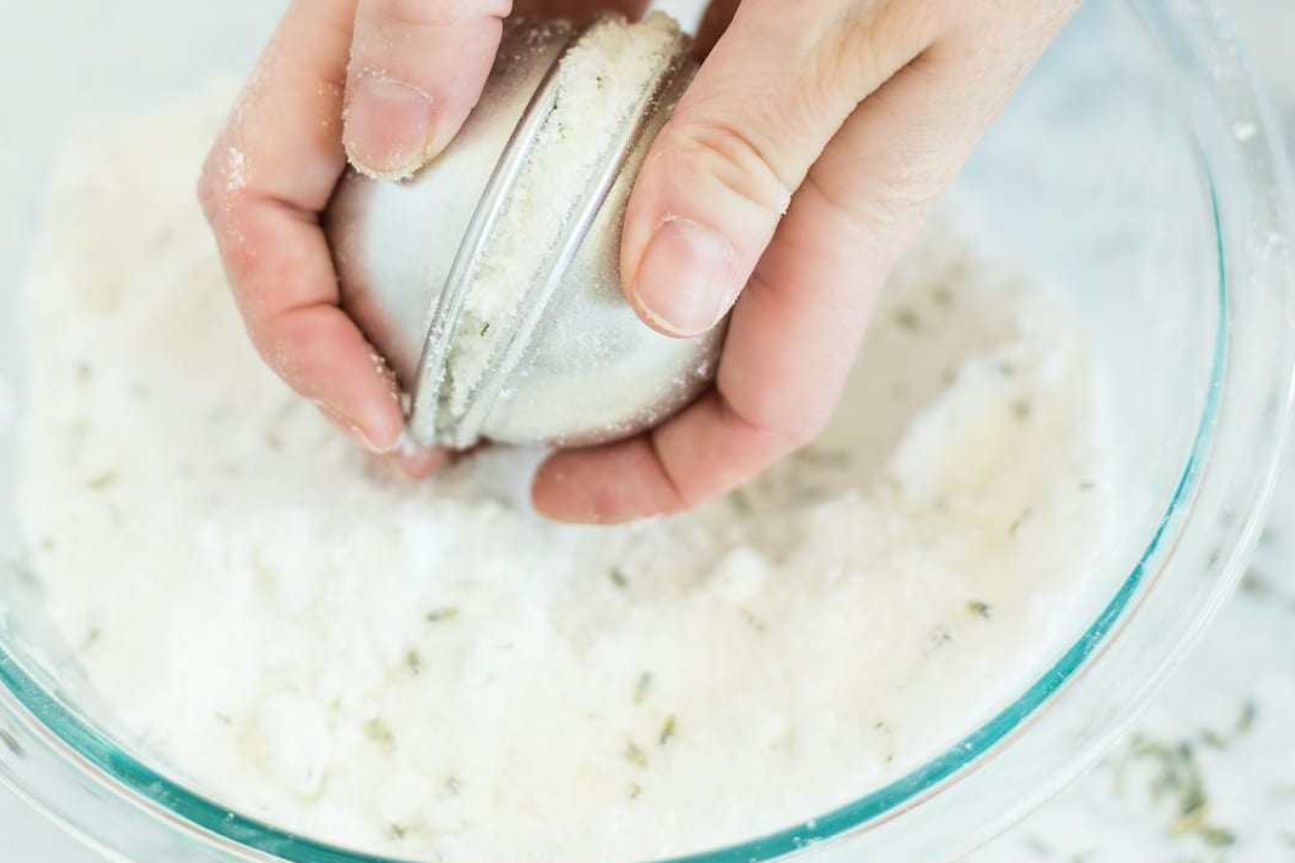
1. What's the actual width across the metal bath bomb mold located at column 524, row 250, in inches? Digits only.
2.6
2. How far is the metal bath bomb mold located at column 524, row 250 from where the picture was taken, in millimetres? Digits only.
366
